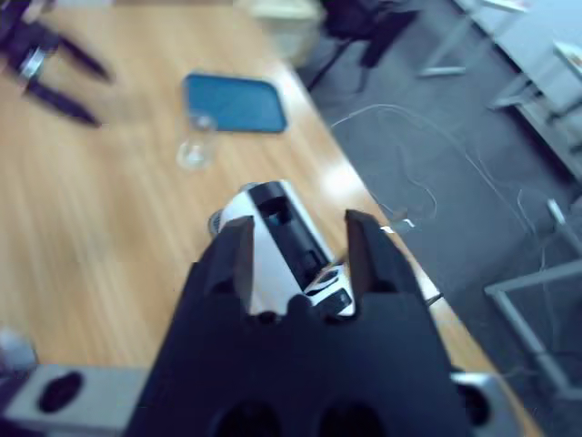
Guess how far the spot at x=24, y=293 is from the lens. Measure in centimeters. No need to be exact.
39

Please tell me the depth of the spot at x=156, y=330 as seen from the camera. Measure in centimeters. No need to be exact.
42

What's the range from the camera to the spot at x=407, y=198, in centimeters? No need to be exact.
186

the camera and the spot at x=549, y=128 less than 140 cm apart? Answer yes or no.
No

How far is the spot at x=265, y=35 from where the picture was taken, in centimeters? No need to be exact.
83

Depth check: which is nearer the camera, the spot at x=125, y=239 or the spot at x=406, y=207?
spot at x=125, y=239

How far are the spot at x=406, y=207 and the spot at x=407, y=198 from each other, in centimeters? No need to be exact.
8

